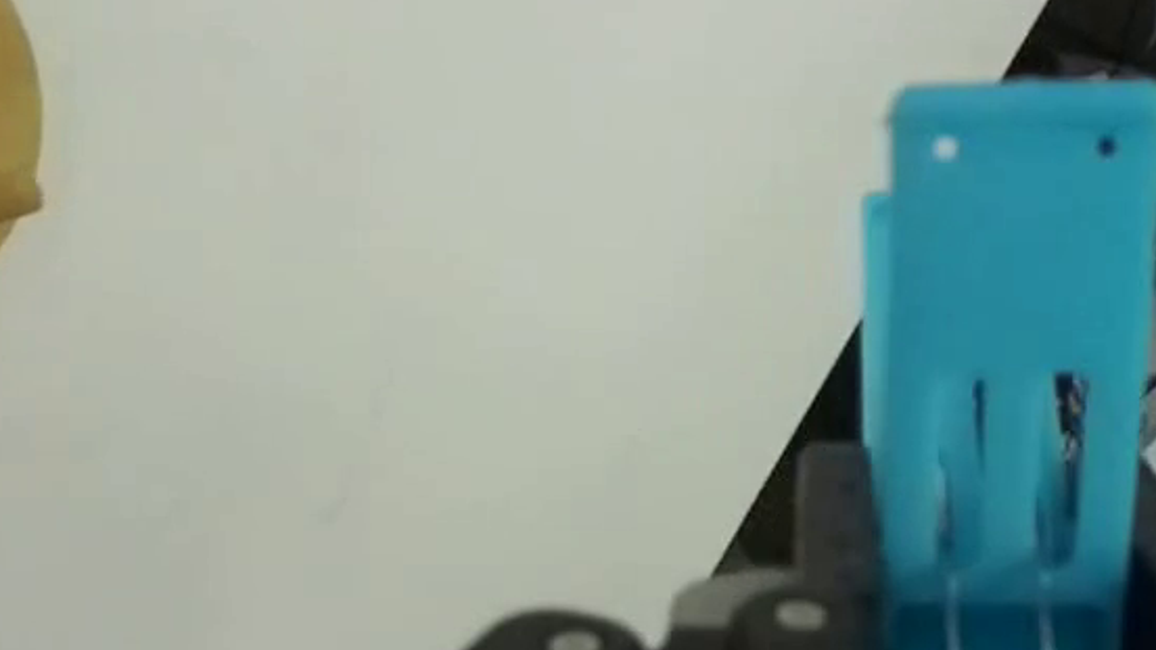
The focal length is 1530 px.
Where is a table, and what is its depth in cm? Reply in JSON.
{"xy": [379, 115], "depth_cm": 50.7}
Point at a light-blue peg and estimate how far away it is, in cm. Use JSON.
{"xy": [1025, 318], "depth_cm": 13.8}
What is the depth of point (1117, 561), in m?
0.144
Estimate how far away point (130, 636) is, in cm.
57.5
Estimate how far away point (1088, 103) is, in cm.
13.3
